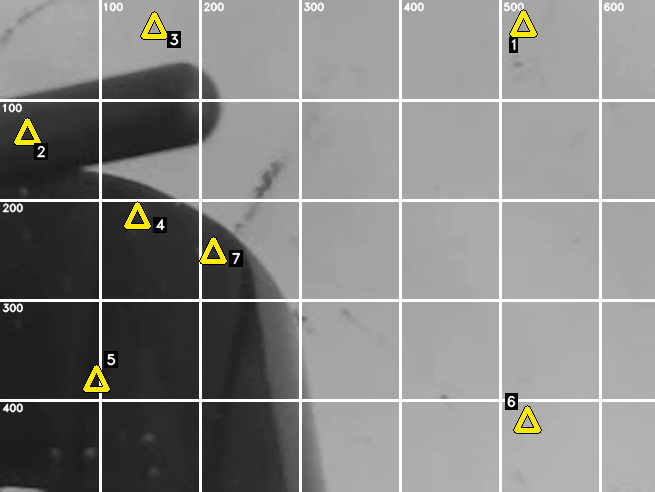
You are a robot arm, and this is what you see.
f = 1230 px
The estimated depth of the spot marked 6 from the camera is 48 cm.
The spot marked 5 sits 16 cm from the camera.
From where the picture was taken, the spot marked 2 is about 14 cm away.
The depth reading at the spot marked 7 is 20 cm.
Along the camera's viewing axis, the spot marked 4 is 19 cm out.
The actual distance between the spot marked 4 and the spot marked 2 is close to 5 cm.
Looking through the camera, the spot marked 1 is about 57 cm away.
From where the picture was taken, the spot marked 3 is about 52 cm away.
